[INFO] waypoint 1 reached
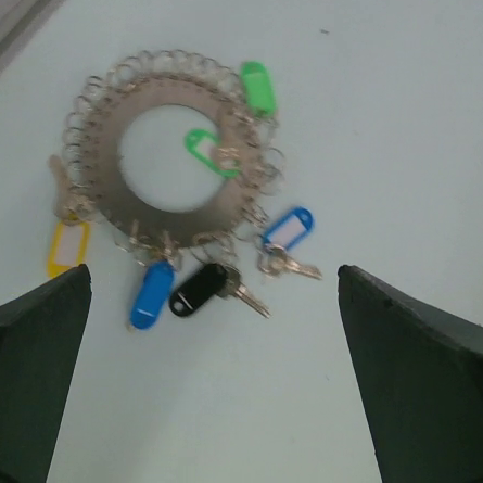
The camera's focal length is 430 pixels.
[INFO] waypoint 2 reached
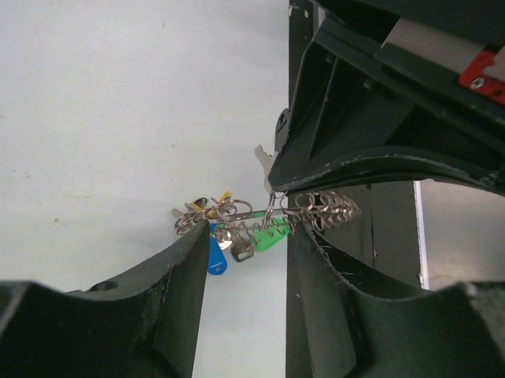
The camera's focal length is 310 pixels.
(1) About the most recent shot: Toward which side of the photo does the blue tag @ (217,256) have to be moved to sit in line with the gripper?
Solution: right
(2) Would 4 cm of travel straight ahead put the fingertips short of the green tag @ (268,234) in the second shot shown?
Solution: yes
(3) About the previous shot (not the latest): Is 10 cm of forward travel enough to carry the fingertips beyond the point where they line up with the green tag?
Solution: no
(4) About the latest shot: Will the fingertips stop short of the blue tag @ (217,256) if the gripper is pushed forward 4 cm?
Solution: yes
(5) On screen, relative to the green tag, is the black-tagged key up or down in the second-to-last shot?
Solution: down
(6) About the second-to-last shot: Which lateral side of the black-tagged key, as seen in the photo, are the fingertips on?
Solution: right
